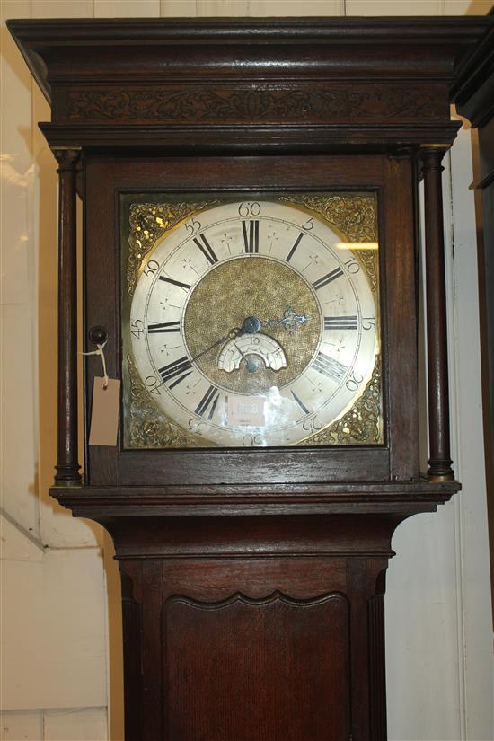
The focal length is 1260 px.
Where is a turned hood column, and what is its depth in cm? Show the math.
Pixel: (66, 321)
Edges: (66, 151), (66, 485)
Span in the image = 485 − 151 = 334 px
Physical span ≈ 37.6 cm
Depth = focal length × physical span / span in the image = 1260 × 37.6 / 334 = 141.8 cm
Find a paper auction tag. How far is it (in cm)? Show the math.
Pixel: (104, 412)
Edges: (102, 445), (108, 378)
Span in the image = √((108 − 102)² + (445 − 378)²) = 67 px
Physical span ≈ 7.5 cm
Depth = focal length × physical span / span in the image = 1260 × 7.5 / 67 = 141.0 cm
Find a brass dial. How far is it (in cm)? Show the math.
Pixel: (252, 324)
Edges: (179, 224), (326, 425)
Span in the image = √((326 − 179)² + (425 − 224)²) = 249 px
Physical span ≈ 28.5 cm
Depth = focal length × physical span / span in the image = 1260 × 28.5 / 249 = 144.2 cm
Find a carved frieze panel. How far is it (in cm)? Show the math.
Pixel: (251, 104)
Edges: (57, 104), (445, 101)
Span in the image = √((445 − 57)² + (104 − 101)²) = 388 px
Physical span ≈ 43.8 cm
Depth = focal length × physical span / span in the image = 1260 × 43.8 / 388 = 142.2 cm
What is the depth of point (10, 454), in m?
1.69
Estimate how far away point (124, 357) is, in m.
1.43
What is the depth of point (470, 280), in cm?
171.3
